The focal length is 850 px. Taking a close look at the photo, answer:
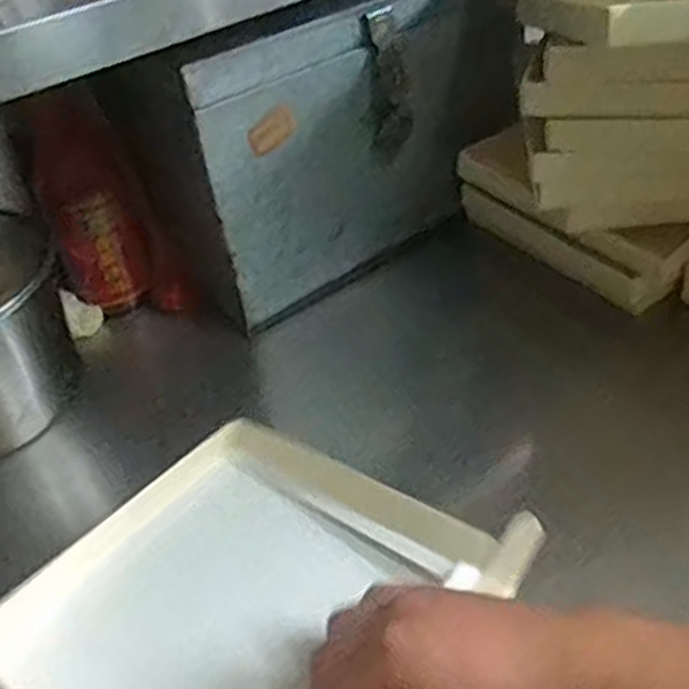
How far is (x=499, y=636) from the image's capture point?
1.380ft

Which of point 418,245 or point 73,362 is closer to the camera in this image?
point 73,362

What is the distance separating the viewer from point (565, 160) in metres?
0.619

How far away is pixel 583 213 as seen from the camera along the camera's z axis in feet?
2.127

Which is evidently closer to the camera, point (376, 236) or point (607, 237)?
point (607, 237)

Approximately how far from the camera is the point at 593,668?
15.95 inches

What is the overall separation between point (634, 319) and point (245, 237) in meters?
0.331

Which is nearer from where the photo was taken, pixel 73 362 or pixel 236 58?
pixel 236 58

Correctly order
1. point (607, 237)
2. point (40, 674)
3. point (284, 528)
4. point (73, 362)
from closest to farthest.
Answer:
point (40, 674), point (284, 528), point (607, 237), point (73, 362)

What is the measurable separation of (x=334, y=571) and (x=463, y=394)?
1.076 ft

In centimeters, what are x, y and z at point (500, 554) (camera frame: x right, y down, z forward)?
(9.6, 12.7, 52.3)

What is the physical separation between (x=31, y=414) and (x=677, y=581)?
0.506m

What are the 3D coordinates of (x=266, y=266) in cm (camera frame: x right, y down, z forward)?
(-6.6, -6.7, 72.1)

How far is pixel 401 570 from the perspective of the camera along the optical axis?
540mm

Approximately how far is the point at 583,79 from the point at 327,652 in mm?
402

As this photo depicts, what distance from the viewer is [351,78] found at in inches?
27.02

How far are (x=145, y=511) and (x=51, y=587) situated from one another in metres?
0.078

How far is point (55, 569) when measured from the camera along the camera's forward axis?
0.576 meters

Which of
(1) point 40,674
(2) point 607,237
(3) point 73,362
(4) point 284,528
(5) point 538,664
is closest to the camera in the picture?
(5) point 538,664

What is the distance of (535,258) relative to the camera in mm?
789

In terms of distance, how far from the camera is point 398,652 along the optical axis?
41.3 cm

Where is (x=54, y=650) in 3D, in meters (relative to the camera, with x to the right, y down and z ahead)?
(-0.172, 0.181, 0.528)

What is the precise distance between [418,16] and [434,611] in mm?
484
